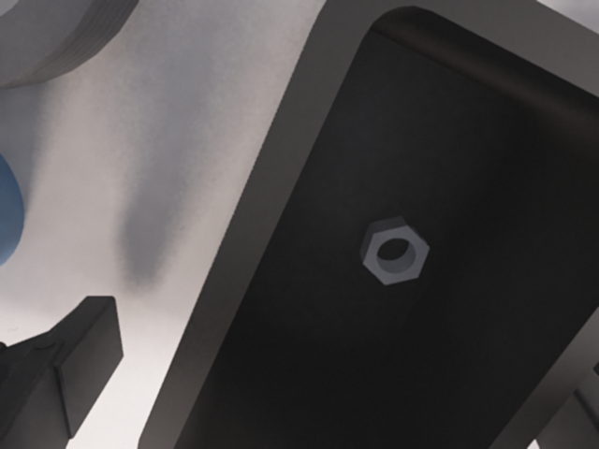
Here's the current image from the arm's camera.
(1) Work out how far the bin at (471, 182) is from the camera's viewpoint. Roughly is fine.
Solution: 128 mm.
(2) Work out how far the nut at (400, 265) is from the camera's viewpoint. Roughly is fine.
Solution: 132 mm.
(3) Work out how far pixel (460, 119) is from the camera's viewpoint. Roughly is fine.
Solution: 122 mm.
